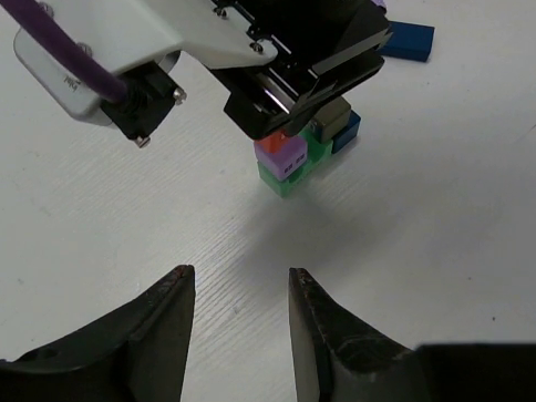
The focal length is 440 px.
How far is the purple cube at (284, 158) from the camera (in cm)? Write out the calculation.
True span ≈ 3.5 cm
Edges: (262, 163), (306, 155)
Span in the image = √((306 − 262)² + (163 − 155)²) = 45 px
Depth = focal length × true span / span in the image = 440 × 3.5 / 45 = 34.2 cm
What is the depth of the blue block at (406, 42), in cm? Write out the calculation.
True span ≈ 3.2 cm
Edges: (404, 57), (409, 23)
Span in the image = √((409 − 404)² + (57 − 23)²) = 34 px
Depth = focal length × true span / span in the image = 440 × 3.2 / 34 = 41.4 cm
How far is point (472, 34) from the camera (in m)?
0.403
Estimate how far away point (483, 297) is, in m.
0.339
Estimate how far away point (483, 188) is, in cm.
36.2
